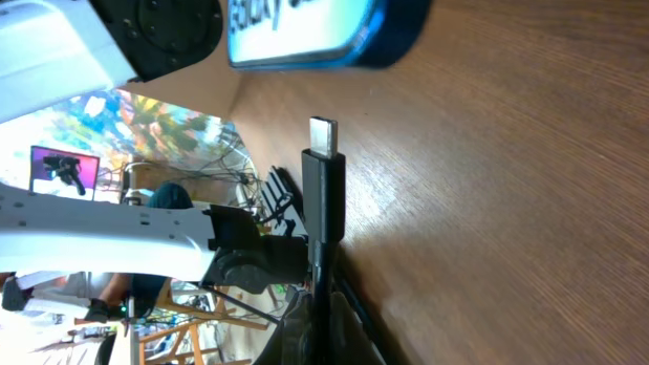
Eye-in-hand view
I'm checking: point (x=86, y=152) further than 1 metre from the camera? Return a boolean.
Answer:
True
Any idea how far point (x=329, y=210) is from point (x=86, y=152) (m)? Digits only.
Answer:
3.122
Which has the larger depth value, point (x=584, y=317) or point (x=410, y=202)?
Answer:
point (x=410, y=202)
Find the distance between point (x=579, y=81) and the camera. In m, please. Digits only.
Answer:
0.257
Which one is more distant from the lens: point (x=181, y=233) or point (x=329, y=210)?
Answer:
point (x=181, y=233)
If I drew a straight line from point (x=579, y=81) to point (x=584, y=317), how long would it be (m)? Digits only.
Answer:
0.173
